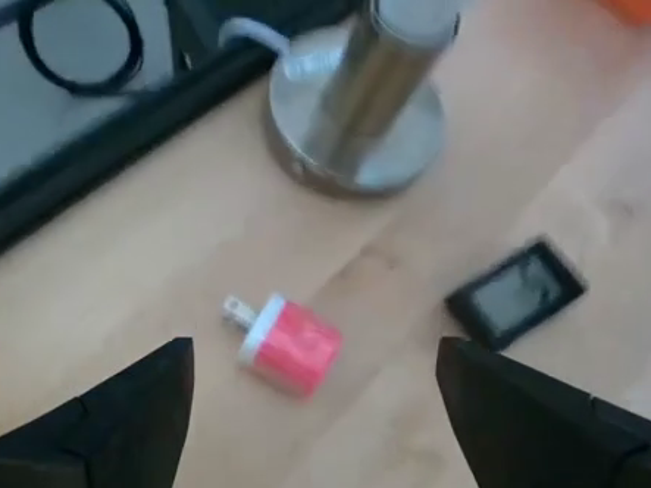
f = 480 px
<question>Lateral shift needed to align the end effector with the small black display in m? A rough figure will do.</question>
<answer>Right by 0.12 m</answer>
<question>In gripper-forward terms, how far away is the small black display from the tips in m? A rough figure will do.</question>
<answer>Roughly 0.11 m</answer>
